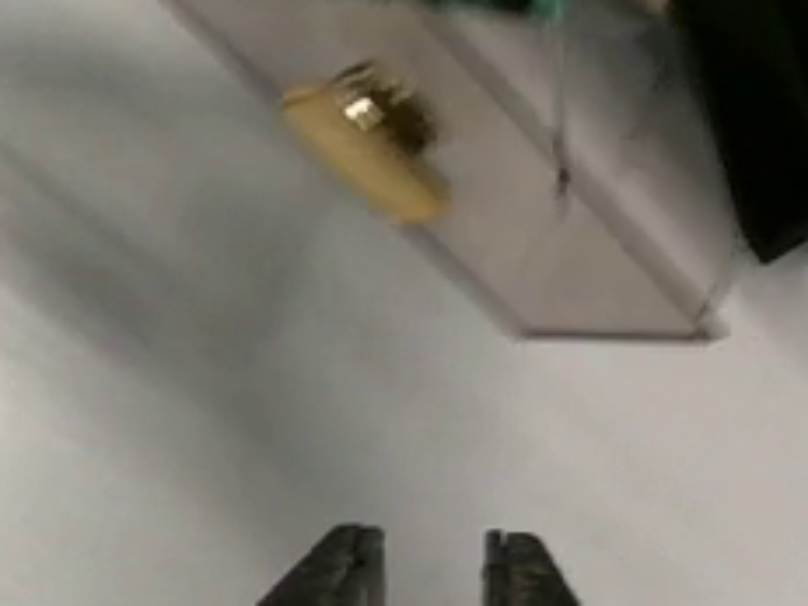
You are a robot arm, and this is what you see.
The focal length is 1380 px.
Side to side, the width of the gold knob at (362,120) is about 2.2 cm.
